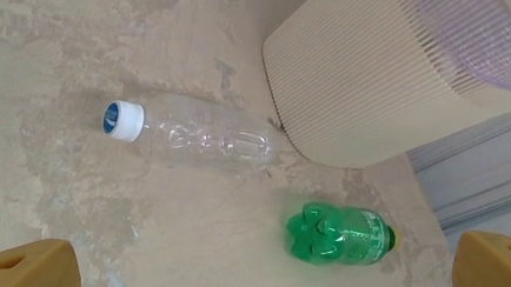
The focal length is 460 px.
If the robot grabbed the green bottle at (331, 234) when it meant to grab the white cap at (125, 117), did it err to the right or left?
right
If a push sent the green bottle at (331, 234) sliding away from the white cap at (125, 117), which direction would it head from the camera's viewpoint, left or right?
right
With sorted(objs, key=lambda o: -o.x), would the beige bin at (429, 38) appear after or before a detection at the image's centre column?
before
With pixel columns counted from the left edge, is the beige bin at (429, 38)'s column minus the centre column positive or negative?
positive
